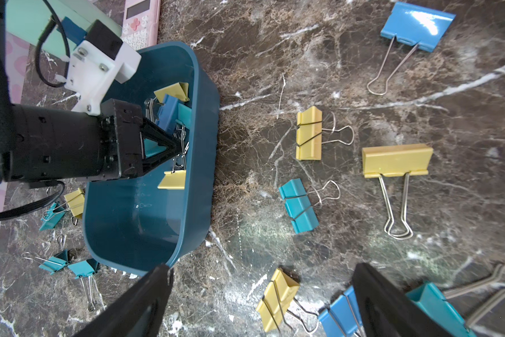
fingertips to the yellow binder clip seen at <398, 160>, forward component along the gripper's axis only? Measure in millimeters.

roughly 95 mm

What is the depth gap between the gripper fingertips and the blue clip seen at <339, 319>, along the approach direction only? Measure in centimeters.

roughly 3.8 cm

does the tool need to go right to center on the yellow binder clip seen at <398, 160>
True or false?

true

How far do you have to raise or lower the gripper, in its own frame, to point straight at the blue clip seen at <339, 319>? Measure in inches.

4.4 in down

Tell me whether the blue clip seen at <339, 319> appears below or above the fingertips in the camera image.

below

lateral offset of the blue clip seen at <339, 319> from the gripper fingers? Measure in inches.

2.9 in to the right

